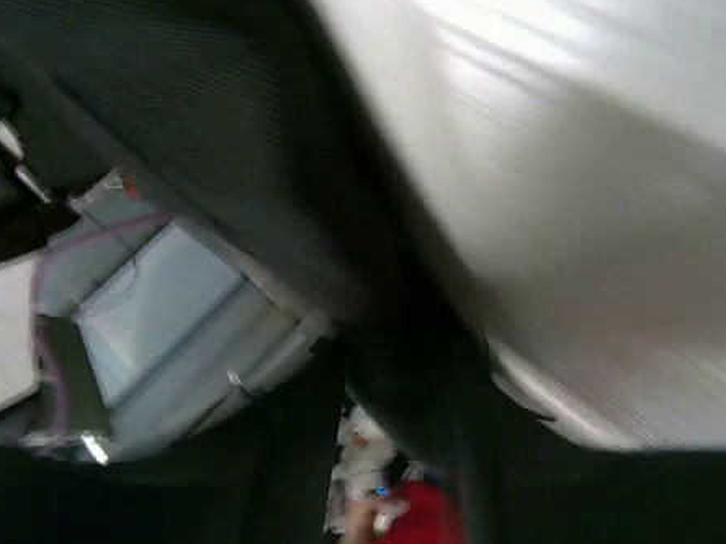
The distance between the lens and the surface at (586, 307) is 3.4 inches.
The distance between the lens and the surface at (295, 44) is 3.4 inches.
The distance between the lens and the surface at (154, 79) is 3.5 inches.
